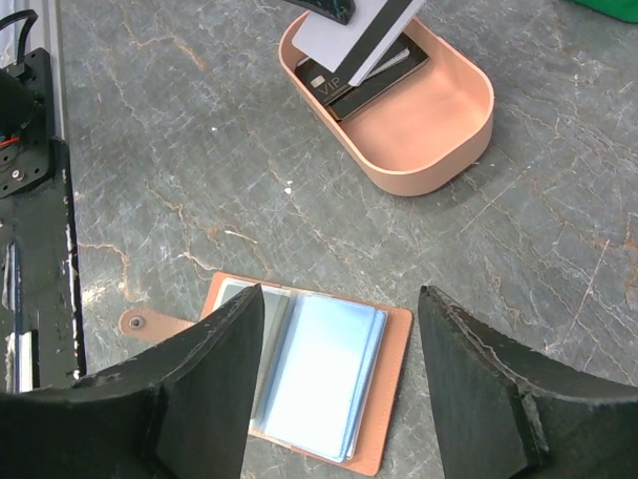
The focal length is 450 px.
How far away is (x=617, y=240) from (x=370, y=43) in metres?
0.202

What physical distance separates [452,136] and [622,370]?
19.0cm

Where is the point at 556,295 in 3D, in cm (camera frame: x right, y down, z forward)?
(14.8, 3.5, 27.3)

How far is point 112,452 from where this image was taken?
0.055 meters

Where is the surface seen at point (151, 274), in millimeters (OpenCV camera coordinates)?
(-141, 30, 391)

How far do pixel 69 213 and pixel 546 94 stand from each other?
43.9 cm

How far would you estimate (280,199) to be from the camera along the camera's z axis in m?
0.374

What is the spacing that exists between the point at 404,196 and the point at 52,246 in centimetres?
33.6

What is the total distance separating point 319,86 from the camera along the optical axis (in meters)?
0.377

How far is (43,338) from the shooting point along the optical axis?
1.330 ft

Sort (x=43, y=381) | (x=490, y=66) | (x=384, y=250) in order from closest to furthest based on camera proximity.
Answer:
1. (x=384, y=250)
2. (x=490, y=66)
3. (x=43, y=381)

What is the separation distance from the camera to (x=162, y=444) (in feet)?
0.221

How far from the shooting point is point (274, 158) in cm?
39.1

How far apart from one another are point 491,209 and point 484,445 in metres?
0.253

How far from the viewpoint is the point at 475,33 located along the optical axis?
366mm

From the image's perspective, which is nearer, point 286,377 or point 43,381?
point 286,377

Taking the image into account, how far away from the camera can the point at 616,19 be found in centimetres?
32.6

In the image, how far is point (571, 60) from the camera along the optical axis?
32.8 cm

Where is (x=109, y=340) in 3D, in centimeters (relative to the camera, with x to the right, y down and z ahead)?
(-17.1, 8.3, 38.1)

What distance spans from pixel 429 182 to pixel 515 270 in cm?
8.1

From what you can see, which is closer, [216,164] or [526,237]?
[526,237]

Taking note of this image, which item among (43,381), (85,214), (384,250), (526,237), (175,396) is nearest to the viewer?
(175,396)

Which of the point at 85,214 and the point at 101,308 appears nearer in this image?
the point at 101,308
